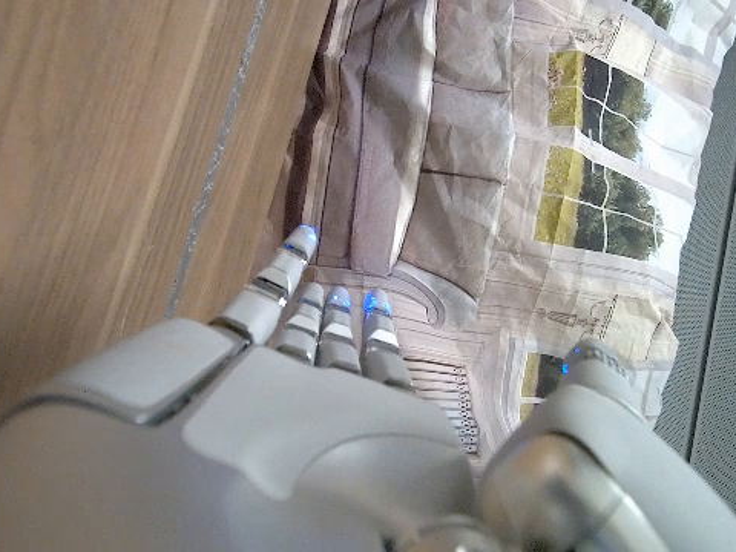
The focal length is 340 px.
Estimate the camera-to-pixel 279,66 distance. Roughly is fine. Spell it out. Four hundred thirty millimetres
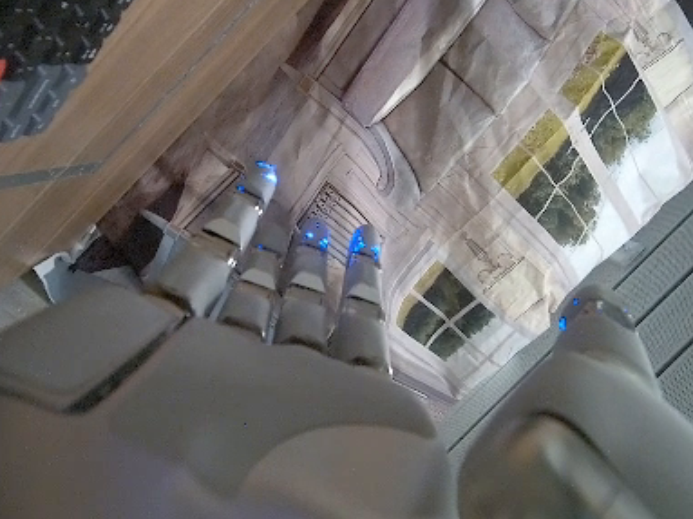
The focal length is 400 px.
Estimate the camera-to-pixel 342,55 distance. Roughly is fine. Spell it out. Six hundred ninety-seven millimetres
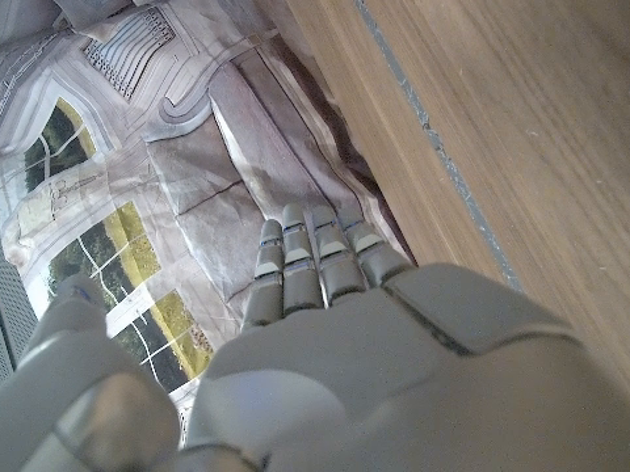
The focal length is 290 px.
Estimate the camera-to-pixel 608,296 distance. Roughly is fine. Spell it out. One hundred ninety-six millimetres
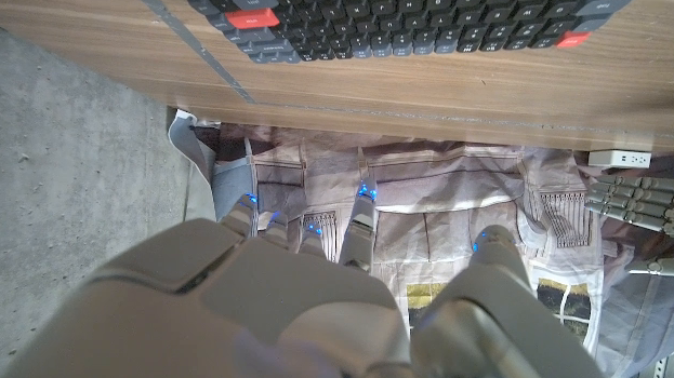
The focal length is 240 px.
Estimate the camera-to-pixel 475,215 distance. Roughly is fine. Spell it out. Eight hundred eighteen millimetres
